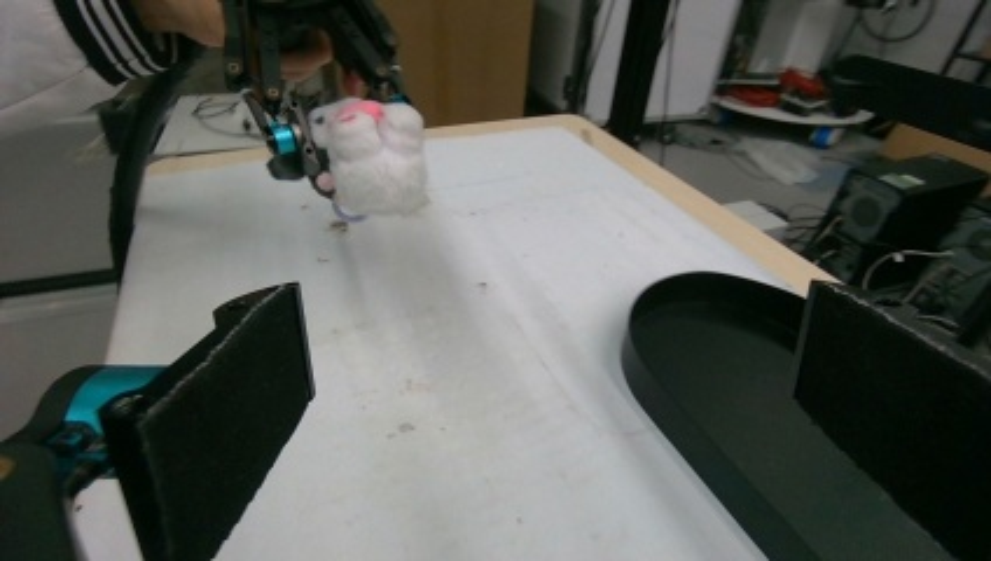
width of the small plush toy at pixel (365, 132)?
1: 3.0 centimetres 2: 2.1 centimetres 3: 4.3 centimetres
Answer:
3
